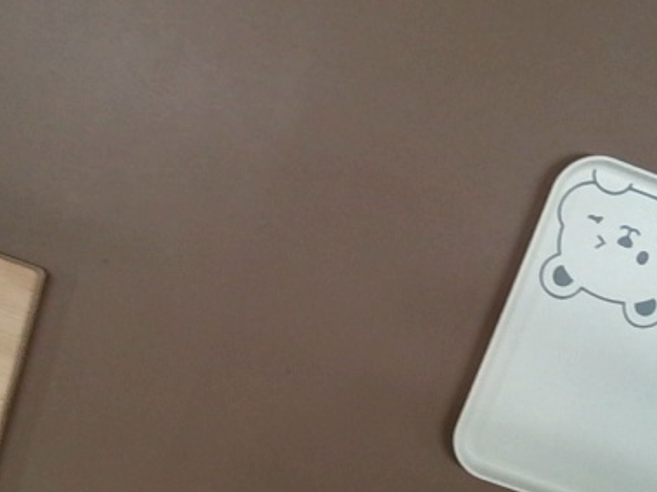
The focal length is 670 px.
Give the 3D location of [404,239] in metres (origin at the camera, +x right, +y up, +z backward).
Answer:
(0.059, 0.004, -0.521)

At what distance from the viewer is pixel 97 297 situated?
1.741 feet

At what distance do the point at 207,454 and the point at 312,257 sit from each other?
0.184 m

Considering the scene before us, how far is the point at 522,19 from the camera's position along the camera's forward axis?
504mm

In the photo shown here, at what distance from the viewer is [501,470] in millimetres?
528

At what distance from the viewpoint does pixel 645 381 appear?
0.521 m

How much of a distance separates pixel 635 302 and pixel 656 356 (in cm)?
4.7

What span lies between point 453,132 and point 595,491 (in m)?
0.309

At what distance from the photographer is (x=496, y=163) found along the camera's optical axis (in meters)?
0.513

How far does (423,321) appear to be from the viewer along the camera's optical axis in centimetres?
52.5

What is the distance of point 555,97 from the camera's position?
19.99 inches

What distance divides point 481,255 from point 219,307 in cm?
20.8

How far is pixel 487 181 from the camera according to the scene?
0.515m

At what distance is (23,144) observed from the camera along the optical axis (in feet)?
1.713

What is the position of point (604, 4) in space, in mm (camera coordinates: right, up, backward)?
(203, 178, -501)

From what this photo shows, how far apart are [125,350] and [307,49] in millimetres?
274

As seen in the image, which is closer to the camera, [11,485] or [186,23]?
[186,23]

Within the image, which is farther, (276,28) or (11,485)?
(11,485)

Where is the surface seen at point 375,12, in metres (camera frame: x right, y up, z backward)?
(0.035, 0.172, -0.506)

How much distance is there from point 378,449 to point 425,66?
0.301 m
